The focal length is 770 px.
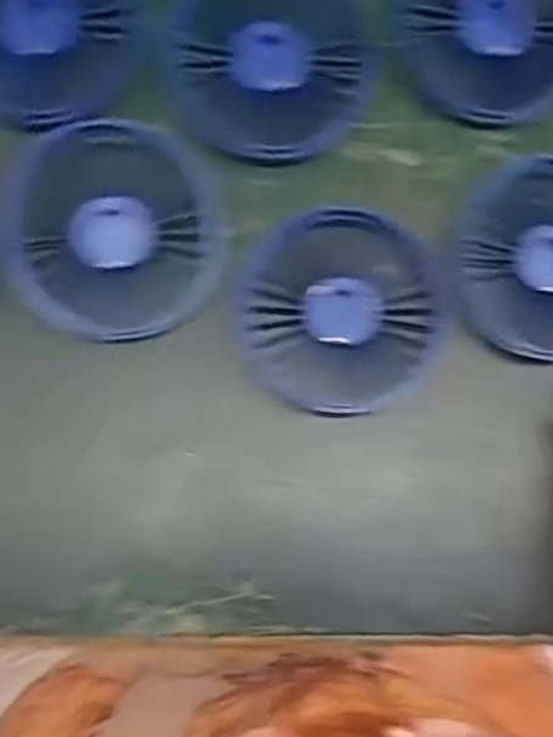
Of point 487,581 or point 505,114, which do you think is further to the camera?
point 505,114

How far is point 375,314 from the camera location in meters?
0.343

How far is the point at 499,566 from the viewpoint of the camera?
32.9cm

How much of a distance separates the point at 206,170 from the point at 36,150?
71mm

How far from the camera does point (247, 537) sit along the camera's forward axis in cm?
34.4

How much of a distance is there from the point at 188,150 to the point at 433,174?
109mm

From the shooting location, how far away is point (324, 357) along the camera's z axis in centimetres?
33.7

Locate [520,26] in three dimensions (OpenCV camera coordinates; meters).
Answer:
(0.111, -0.151, 0.370)

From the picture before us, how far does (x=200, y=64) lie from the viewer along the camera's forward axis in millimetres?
358

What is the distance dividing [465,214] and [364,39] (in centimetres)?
9.0

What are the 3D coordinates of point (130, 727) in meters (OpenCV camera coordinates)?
(-0.075, 0.183, 0.370)

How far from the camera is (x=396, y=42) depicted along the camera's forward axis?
1.208ft

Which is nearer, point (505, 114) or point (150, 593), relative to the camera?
point (150, 593)

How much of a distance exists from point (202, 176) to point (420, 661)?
28.0cm

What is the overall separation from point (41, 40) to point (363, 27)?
0.457 feet

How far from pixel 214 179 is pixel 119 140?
0.142ft

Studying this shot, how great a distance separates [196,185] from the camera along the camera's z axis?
349mm

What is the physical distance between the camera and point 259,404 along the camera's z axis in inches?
13.77

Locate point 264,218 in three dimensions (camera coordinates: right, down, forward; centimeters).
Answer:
(-0.5, -6.3, 35.0)

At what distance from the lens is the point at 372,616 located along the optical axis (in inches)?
13.13
